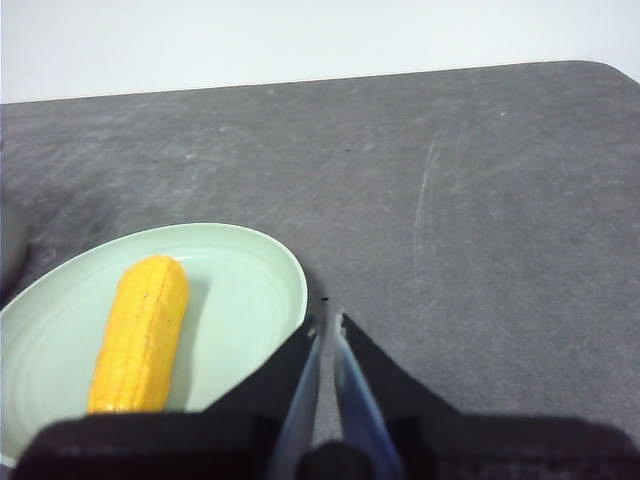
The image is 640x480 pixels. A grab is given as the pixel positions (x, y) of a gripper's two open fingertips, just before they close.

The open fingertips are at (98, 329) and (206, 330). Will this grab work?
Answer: Yes

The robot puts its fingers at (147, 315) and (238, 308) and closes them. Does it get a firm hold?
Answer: No

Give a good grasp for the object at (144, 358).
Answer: [[72, 388], [214, 311]]

